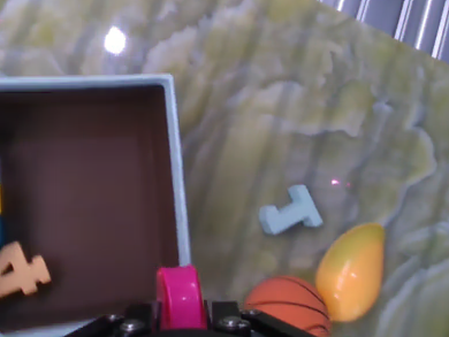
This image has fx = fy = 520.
gripper aperture needed for the yellow-orange mango-like fruit at [351, 267]? Use millimetres. Answer in JSON.
Answer:
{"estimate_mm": 49}
Give the depth of the box at [80, 131] relative to the camera. Use millimetres. Answer in JSON.
Answer:
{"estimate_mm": 365}
How long is the yellow-orange mango-like fruit at [351, 267]? Use millimetres. Answer in JSON.
Answer:
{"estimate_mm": 69}
camera to the yellow-orange mango-like fruit at [351, 267] distance pls
Use millimetres. Answer in JSON.
Answer:
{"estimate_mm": 380}
